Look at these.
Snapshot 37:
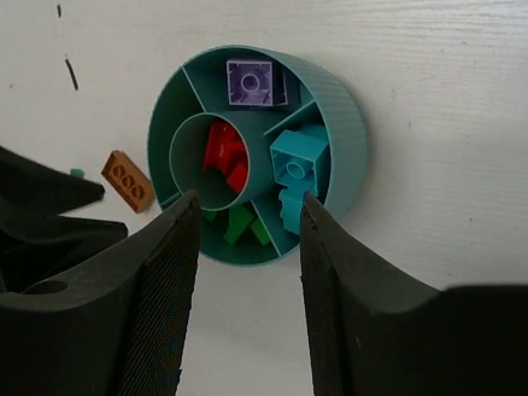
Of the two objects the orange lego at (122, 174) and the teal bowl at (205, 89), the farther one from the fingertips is the orange lego.
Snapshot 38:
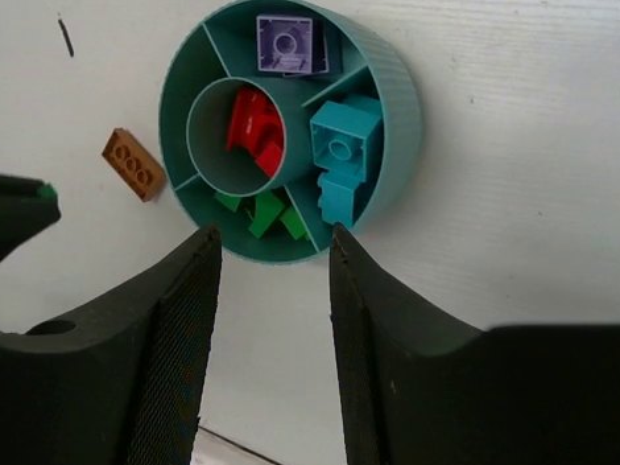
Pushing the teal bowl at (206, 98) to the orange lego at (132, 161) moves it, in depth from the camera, farther
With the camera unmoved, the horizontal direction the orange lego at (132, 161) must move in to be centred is right.
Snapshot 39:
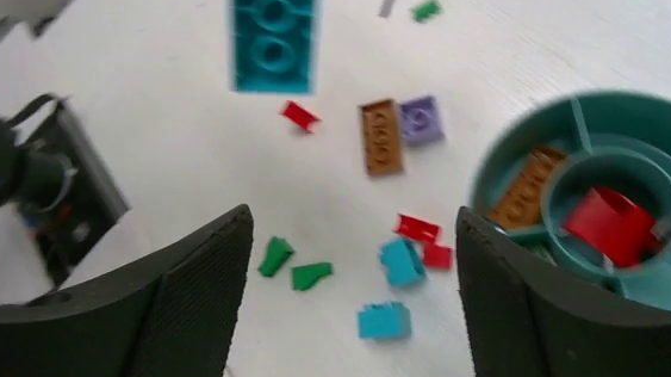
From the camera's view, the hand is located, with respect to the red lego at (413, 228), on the left.
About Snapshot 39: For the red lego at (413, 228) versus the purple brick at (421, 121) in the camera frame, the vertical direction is down.
